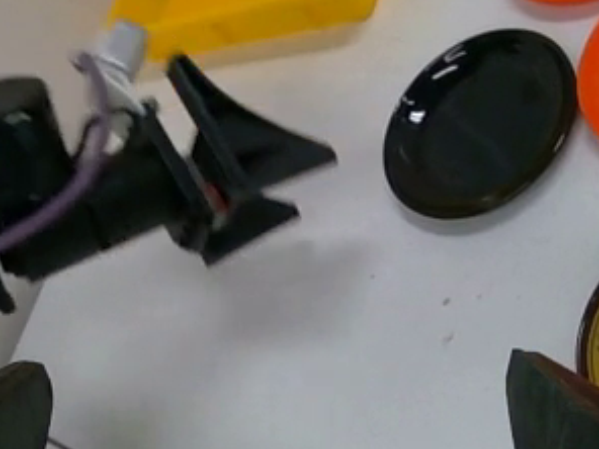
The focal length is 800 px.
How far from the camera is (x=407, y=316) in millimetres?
550

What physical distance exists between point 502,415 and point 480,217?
0.140 m

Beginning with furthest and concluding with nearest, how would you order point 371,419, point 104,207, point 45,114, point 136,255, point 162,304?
point 136,255, point 162,304, point 371,419, point 104,207, point 45,114

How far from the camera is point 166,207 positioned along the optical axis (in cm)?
51.5

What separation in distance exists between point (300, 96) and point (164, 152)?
254 mm

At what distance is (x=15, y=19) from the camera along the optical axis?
2.957ft

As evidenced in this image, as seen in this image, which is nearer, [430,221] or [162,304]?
[430,221]

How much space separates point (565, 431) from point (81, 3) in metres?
0.938

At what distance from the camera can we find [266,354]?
623 millimetres

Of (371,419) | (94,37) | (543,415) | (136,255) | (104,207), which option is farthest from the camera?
(94,37)

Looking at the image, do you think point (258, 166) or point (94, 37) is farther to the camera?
point (94, 37)

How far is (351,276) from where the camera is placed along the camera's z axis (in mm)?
600

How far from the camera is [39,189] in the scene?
457mm

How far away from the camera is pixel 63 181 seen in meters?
0.466

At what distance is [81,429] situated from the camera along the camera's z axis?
74.1 centimetres

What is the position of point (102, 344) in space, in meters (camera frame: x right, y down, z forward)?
(-0.192, 0.118, 0.775)

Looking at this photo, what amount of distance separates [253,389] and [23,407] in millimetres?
492

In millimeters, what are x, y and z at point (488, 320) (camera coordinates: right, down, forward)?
(121, 62, 508)

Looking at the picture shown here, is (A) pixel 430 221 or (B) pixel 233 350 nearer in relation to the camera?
(A) pixel 430 221

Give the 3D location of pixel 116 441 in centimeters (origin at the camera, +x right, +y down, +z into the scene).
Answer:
(-16.2, 19.3, 70.0)

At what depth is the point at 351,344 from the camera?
1.877 ft

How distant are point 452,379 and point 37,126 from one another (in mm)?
293

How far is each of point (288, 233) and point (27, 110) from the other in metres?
0.275
